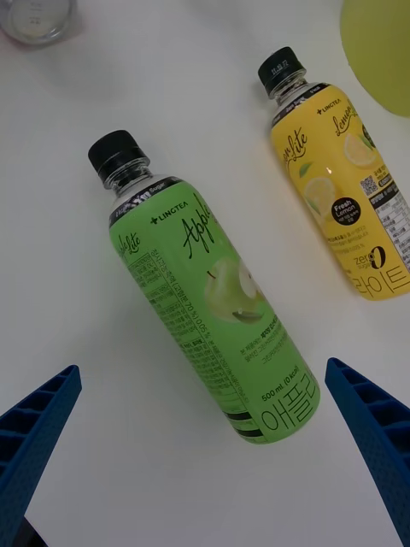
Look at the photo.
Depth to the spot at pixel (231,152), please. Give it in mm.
Its depth is about 272 mm.
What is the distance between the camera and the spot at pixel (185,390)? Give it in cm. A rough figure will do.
24 cm.
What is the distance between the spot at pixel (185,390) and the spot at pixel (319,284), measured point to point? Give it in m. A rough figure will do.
Around 0.14 m, point to point.
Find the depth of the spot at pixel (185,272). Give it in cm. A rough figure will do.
Close to 18 cm.
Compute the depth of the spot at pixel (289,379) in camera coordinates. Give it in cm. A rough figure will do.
It's roughly 19 cm from the lens.
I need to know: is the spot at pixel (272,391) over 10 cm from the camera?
yes
